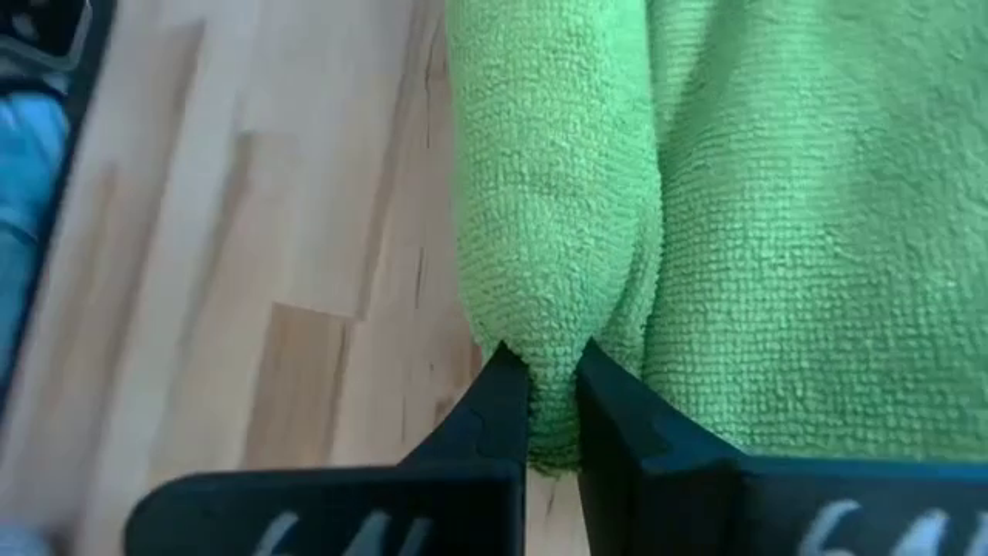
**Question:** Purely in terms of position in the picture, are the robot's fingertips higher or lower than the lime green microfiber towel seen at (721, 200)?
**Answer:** Lower

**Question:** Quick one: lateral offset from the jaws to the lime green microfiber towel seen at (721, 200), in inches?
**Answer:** Right 1.5 in

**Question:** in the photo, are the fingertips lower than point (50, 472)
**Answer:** No

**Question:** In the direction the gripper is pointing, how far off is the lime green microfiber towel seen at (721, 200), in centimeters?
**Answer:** 1.2 cm

